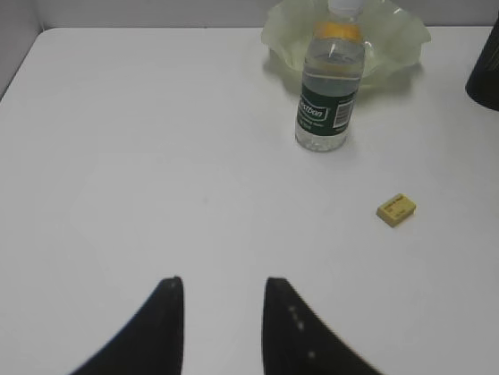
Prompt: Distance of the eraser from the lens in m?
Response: 0.429

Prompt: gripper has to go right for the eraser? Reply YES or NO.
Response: YES

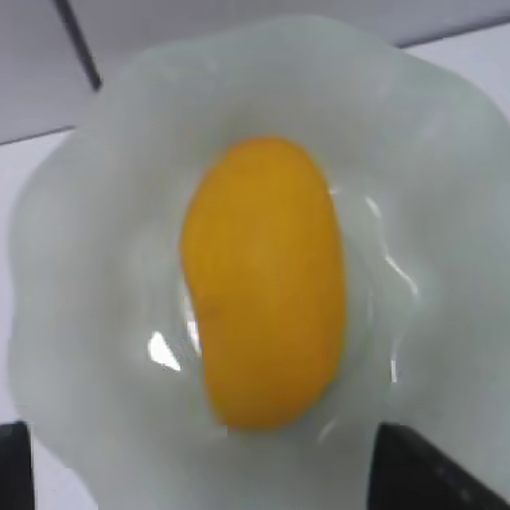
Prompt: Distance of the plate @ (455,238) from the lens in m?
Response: 0.269

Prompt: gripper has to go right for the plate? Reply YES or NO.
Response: YES

